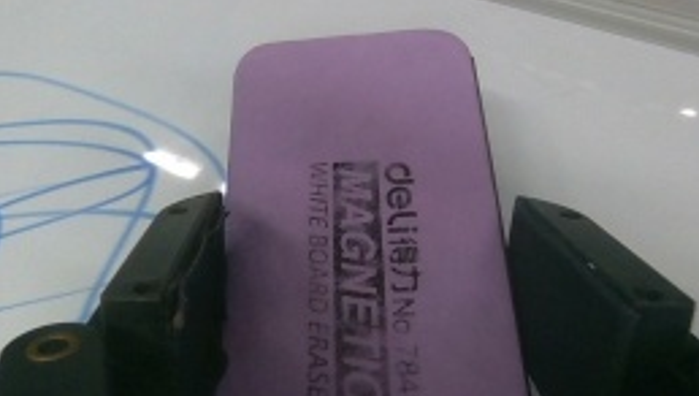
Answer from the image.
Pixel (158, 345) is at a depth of 0.065 meters.
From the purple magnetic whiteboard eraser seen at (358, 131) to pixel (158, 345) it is 0.048 meters.
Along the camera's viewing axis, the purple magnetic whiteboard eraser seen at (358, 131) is 0.097 meters out.
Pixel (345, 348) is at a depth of 0.081 meters.
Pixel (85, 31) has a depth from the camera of 0.173 meters.
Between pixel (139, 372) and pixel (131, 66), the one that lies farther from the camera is pixel (131, 66).
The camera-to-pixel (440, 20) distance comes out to 0.167 meters.
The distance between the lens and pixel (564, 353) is 0.077 meters.
